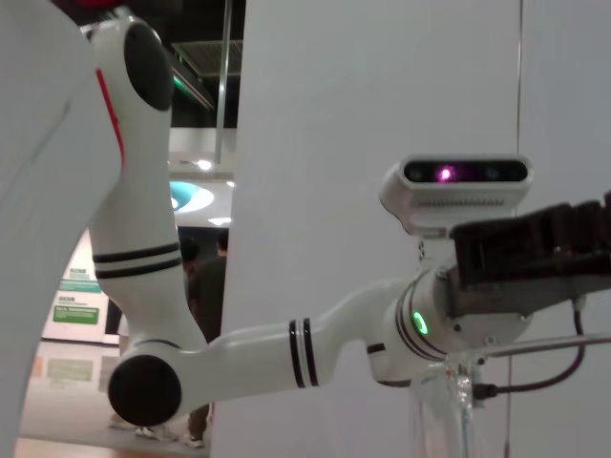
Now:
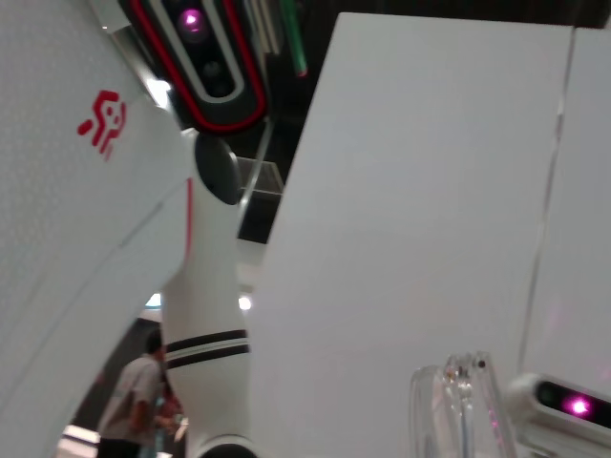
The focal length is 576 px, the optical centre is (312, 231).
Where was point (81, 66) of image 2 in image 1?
out of view
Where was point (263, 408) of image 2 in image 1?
[267, 289]
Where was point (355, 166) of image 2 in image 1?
[310, 22]
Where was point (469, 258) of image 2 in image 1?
[446, 97]
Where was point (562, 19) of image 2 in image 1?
out of view
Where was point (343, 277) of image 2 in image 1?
[319, 145]
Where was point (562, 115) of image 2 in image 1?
out of view
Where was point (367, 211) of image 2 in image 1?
[331, 69]
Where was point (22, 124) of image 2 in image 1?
out of view
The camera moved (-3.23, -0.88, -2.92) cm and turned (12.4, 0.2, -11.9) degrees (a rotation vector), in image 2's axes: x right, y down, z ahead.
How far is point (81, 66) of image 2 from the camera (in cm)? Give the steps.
In image 1: out of view, so can't triangulate
Estimated depth ≈ 24.5 cm
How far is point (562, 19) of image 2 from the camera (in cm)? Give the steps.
In image 1: out of view, so can't triangulate
Estimated depth ≈ 271.1 cm
